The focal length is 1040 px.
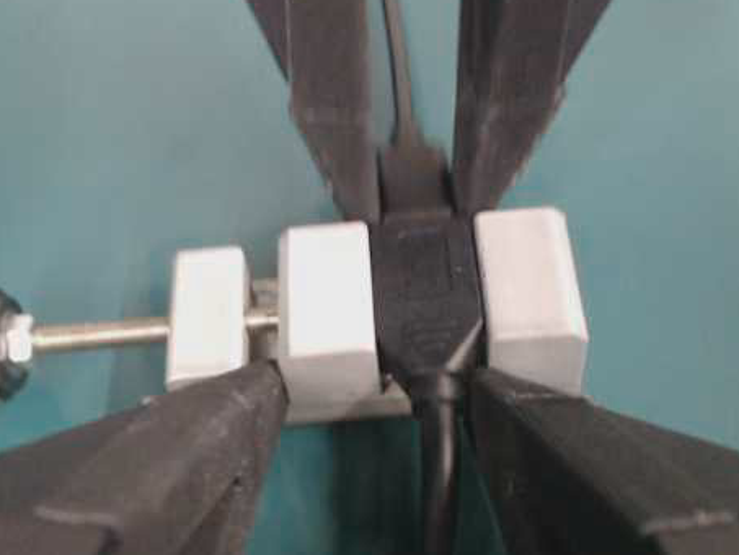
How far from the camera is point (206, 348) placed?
15.6 cm

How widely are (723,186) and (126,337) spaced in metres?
0.110

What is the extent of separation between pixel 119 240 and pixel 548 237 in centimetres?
8.0

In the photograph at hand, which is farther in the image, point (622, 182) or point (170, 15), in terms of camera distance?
point (170, 15)

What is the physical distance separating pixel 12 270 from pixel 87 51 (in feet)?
0.181

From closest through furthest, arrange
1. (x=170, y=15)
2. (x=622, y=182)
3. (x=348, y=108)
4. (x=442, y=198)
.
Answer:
(x=348, y=108)
(x=442, y=198)
(x=622, y=182)
(x=170, y=15)

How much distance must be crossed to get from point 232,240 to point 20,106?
5.8 centimetres

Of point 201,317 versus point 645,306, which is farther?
point 645,306

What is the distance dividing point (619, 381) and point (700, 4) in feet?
0.296

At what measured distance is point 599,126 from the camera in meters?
0.201

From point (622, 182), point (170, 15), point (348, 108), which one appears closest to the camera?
point (348, 108)

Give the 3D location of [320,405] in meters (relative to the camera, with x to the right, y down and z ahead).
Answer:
(-0.008, 0.020, 0.163)

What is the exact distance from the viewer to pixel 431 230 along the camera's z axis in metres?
0.163

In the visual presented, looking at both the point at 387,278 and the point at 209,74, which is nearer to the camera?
the point at 387,278

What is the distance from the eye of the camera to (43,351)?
16.1 cm

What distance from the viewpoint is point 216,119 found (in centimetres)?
20.7

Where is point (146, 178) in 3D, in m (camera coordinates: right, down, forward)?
(-0.043, -0.019, 0.200)

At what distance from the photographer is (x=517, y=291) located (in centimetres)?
15.7

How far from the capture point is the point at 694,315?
17.8cm

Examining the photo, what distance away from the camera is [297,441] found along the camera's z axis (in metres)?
0.168

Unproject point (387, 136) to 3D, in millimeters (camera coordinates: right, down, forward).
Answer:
(3, -27, 202)

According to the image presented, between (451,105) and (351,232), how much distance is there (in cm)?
5.4

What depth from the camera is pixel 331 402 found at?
162 mm
